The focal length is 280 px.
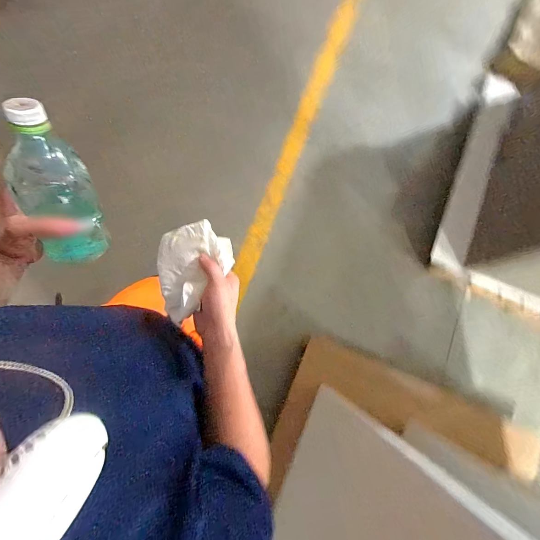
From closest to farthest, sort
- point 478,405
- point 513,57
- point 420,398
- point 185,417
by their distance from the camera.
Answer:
1. point 185,417
2. point 420,398
3. point 478,405
4. point 513,57

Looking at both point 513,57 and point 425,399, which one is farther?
point 513,57

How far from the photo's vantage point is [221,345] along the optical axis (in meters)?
0.375

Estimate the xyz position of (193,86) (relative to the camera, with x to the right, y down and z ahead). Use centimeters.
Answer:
(-29.4, -69.5, 103.2)

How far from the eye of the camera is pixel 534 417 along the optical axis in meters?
1.478

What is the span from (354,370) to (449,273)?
2.166 ft

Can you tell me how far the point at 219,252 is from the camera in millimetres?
401

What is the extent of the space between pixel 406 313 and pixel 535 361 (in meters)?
0.702

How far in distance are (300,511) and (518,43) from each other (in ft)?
8.401

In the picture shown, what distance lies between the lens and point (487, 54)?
5.624 feet

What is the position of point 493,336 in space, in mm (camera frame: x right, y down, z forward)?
(1310, 388, 1733)

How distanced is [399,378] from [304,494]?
741 millimetres

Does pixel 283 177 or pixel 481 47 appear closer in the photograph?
pixel 283 177

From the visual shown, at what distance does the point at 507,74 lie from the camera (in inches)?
64.78

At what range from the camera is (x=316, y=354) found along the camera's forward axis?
146.5cm

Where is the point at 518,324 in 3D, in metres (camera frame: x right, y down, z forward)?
(1.397, 0.306, 1.664)

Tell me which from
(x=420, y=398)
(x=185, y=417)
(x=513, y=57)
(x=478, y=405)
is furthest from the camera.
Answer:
(x=513, y=57)

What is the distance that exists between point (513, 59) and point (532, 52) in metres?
0.176

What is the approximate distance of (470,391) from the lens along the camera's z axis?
55.20 inches

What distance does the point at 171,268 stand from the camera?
16.34 inches

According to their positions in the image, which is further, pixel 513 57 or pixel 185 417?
pixel 513 57

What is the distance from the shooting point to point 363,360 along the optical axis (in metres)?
1.400

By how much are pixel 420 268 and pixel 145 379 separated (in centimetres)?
152.8
